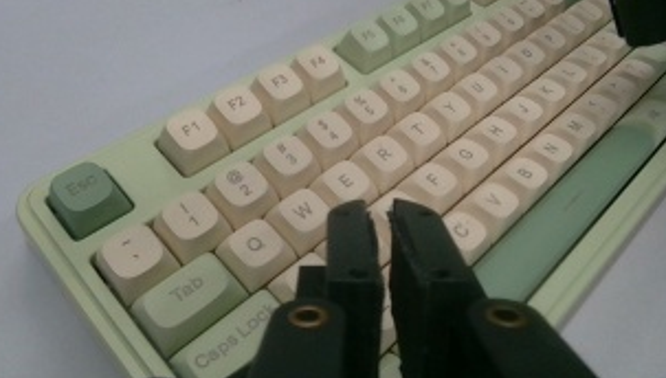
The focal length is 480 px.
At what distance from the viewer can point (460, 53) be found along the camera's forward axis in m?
0.204

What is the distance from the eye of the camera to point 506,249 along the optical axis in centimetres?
15.1

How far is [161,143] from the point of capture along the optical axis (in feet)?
0.528

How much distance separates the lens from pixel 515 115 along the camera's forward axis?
0.189 m

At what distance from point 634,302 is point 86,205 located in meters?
0.190

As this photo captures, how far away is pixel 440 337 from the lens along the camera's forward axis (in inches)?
2.84

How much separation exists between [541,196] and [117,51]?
20.9cm

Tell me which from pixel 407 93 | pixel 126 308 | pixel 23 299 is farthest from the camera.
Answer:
pixel 407 93

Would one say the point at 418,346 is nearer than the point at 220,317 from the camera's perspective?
Yes

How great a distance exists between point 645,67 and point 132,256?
227 mm

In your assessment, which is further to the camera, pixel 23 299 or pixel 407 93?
pixel 407 93

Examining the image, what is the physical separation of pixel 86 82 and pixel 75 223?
0.376 ft

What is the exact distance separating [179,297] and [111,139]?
0.106m

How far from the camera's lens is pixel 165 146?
160mm

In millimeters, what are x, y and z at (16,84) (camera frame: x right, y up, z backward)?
(-146, 48, -221)

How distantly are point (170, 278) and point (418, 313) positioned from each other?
0.081 m

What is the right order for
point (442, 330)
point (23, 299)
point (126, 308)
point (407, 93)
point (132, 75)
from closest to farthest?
point (442, 330) < point (126, 308) < point (23, 299) < point (407, 93) < point (132, 75)

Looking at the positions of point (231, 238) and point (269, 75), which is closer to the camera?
point (231, 238)

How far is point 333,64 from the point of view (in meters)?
0.188

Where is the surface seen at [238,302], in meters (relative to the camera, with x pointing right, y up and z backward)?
(-0.027, -0.032, -0.134)

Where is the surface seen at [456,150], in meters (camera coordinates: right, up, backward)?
(0.044, 0.014, -0.174)

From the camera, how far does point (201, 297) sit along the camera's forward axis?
5.04 inches

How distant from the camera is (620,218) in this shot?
0.170 metres
